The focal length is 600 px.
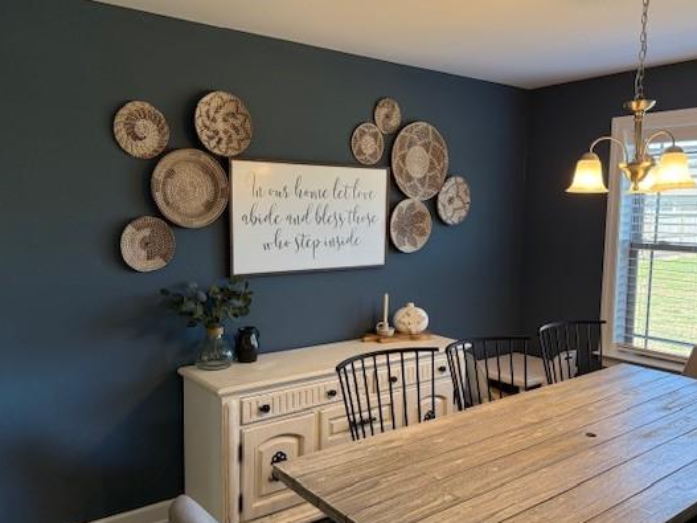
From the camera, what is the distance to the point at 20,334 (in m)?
2.45

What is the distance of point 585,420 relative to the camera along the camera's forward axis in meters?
2.10

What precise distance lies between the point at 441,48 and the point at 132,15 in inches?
59.7

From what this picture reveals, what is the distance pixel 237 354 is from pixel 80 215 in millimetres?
940

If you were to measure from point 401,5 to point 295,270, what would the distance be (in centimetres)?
136

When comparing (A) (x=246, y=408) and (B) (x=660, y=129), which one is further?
(B) (x=660, y=129)

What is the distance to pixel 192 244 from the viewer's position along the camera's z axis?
2.81 m

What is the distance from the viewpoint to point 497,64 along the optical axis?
348 centimetres

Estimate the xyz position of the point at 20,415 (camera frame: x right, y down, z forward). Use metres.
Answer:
(-1.36, 0.64, 2.47)

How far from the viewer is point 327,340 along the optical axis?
130 inches

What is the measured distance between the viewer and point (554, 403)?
228cm

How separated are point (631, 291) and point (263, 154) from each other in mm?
2425

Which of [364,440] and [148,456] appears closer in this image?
[364,440]

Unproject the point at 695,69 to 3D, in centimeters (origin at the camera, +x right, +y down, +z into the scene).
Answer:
(192, -106, 330)

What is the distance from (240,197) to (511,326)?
2.34 m

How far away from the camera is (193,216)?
276 centimetres

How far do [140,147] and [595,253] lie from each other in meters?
2.83

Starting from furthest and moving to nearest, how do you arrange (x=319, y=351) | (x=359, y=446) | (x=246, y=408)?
(x=319, y=351) → (x=246, y=408) → (x=359, y=446)

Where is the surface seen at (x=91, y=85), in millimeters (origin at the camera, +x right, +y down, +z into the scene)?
(-1076, -737, 2532)

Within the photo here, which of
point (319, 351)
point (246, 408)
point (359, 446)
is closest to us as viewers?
point (359, 446)

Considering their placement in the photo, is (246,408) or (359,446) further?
(246,408)

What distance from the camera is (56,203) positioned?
2488mm

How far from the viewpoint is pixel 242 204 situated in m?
2.91
